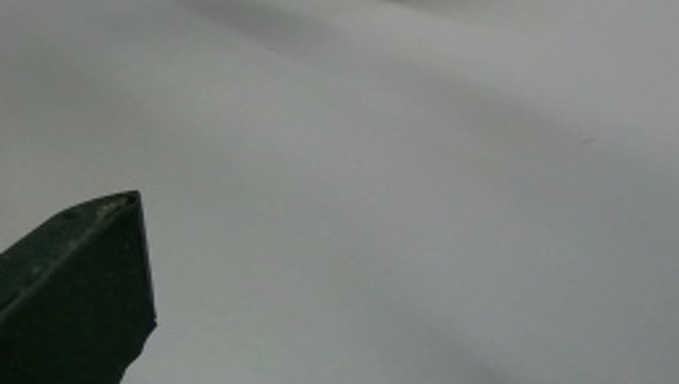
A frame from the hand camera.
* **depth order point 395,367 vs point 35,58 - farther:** Point 35,58.
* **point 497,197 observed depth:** 18.9 centimeters.
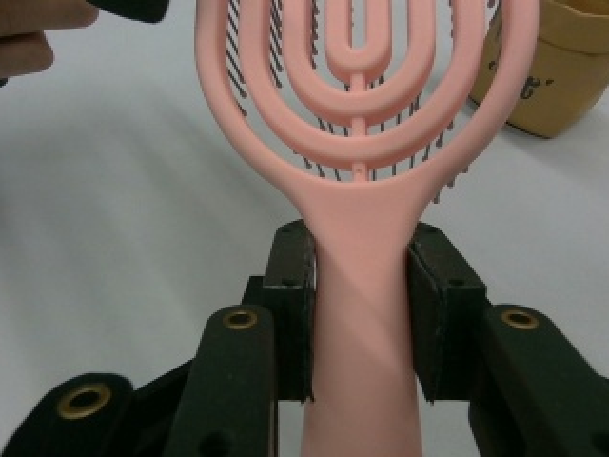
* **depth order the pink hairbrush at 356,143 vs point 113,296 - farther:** Point 113,296.
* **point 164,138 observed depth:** 26.9 centimeters.
